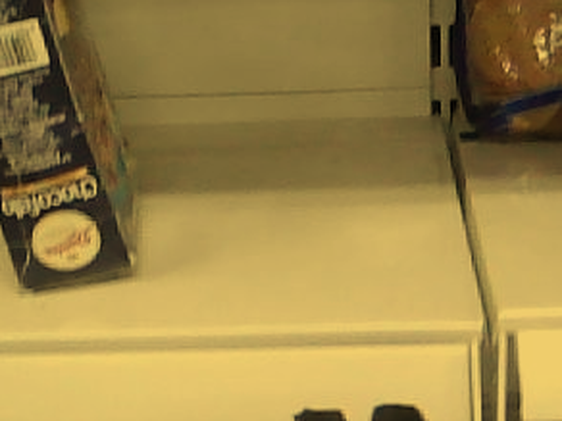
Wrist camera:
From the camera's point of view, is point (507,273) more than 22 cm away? yes
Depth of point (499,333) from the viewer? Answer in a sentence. The camera is 28.9 cm from point (499,333).
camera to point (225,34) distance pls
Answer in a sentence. It's about 63.1 cm away.
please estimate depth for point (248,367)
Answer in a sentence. The depth is 30.5 cm.
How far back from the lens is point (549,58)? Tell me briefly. Maybe 50.5 cm.
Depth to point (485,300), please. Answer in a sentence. I'd estimate 32.2 cm.
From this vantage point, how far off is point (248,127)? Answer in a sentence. The camera is 62.4 cm from point (248,127).
